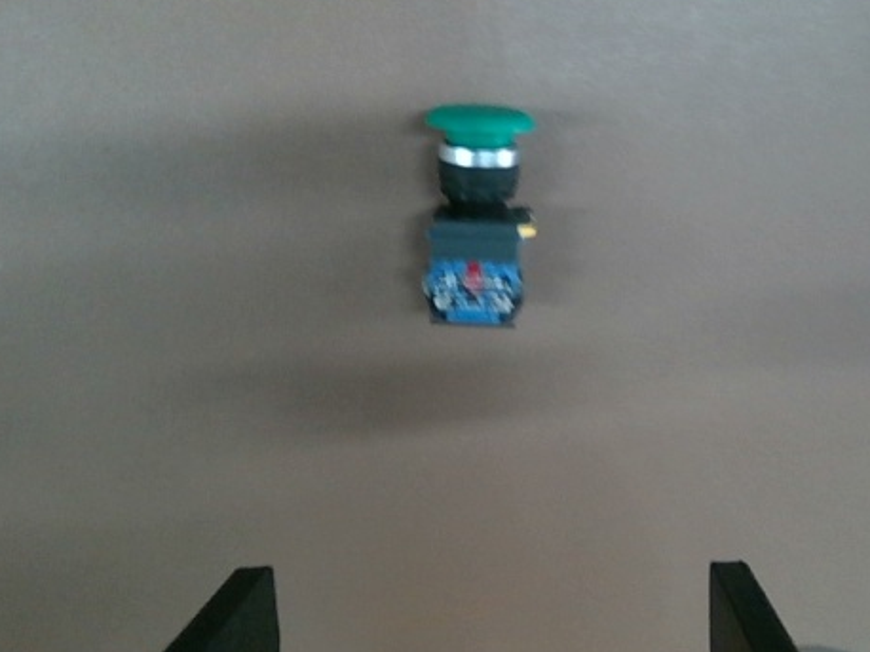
Lateral offset, tool tip to the button located at <475, 221> in inches? Count right as positive.
-0.5
How much farther forward along the approach axis is the button located at <475, 221> than the fingertips in inches?
4.2
